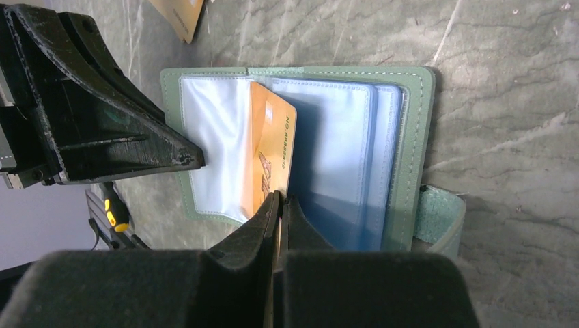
**Question:** How much left-right adjustment before the fingers are lined up with the orange-gold card at (272, 128)?
**Answer:** 5 mm left

**Question:** Should the TCP slide left or right to align with the wallet at (425, 213)?
**Answer:** right

**Question:** Would the orange-gold card at (272, 128) remain out ahead of the end effector after it moves 50 mm forward?
**Answer:** no

